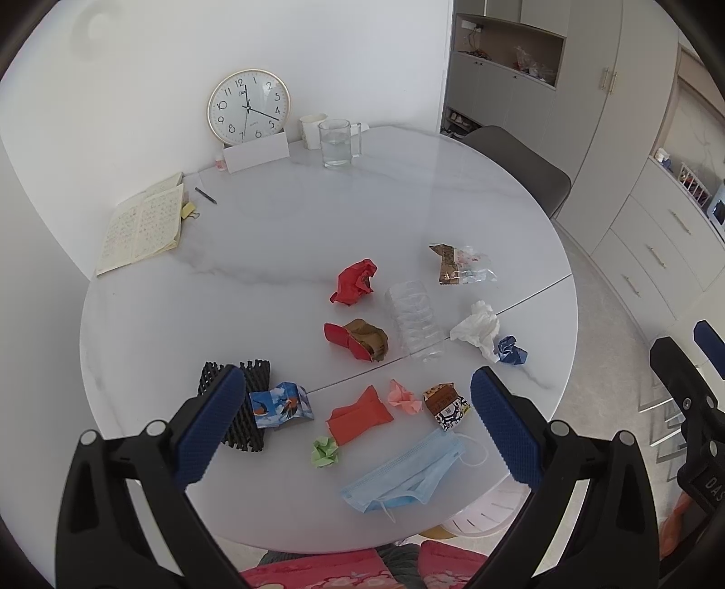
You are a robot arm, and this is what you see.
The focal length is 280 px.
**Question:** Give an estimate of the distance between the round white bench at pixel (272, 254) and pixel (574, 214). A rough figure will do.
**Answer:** Approx. 204 centimeters.

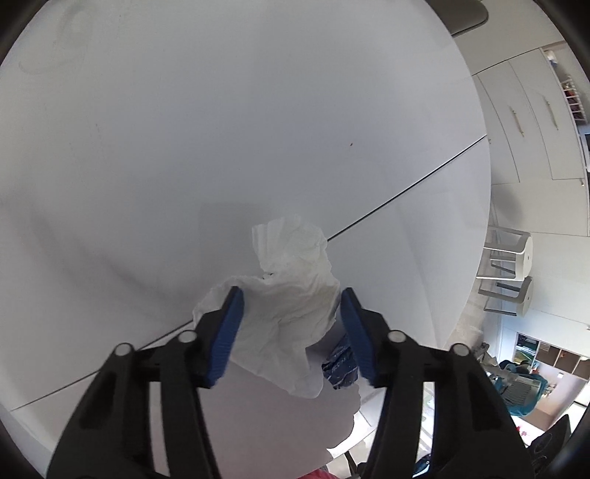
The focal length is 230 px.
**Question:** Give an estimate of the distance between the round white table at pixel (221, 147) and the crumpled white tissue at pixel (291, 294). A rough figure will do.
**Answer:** Approx. 9 centimeters.

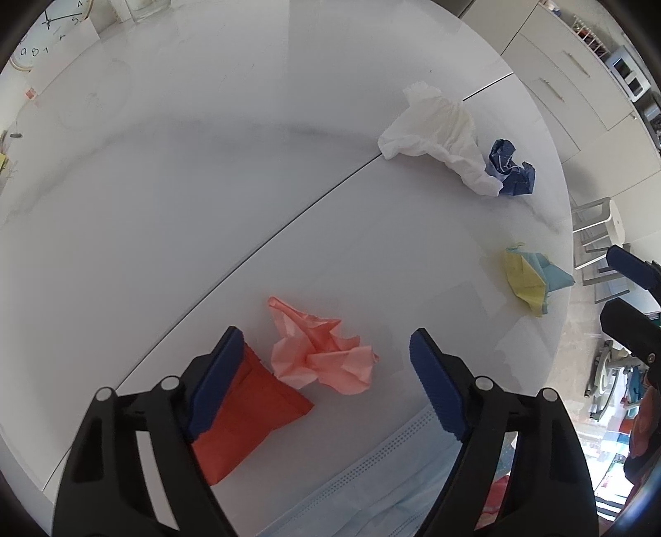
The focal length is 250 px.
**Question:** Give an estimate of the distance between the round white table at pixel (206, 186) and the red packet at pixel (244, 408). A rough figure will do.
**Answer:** Approx. 13 centimeters.

